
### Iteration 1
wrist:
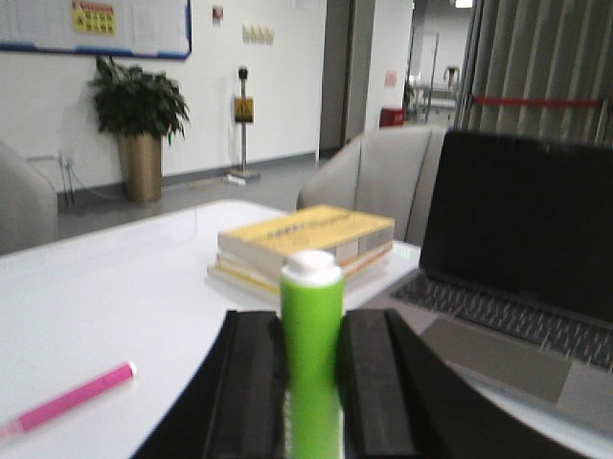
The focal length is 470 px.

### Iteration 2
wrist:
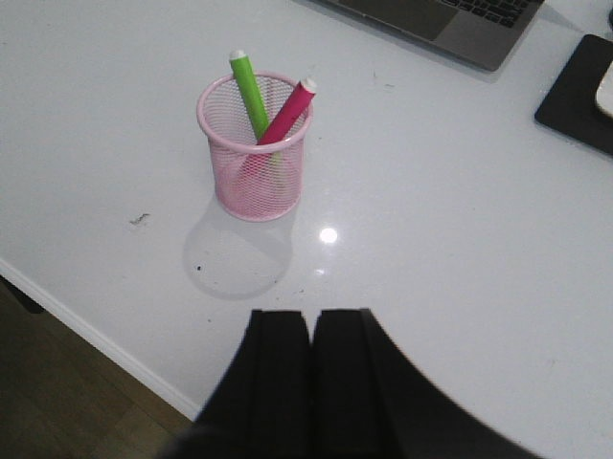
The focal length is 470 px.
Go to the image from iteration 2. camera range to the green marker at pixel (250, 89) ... 372 millimeters.
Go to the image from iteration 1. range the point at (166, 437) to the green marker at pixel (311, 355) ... 40 millimeters.
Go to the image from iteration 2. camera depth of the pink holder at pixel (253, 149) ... 339 millimeters.
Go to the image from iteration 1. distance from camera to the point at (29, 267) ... 648 millimeters.
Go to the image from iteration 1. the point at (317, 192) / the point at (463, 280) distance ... 493 millimeters.
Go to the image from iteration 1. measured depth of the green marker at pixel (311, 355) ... 107 millimeters.
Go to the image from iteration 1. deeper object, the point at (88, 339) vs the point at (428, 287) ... The point at (428, 287).
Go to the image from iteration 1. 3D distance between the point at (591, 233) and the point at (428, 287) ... 193 millimeters.
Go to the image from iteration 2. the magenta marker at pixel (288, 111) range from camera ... 363 millimeters.
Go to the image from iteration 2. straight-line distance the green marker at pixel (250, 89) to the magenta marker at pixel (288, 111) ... 37 millimeters.
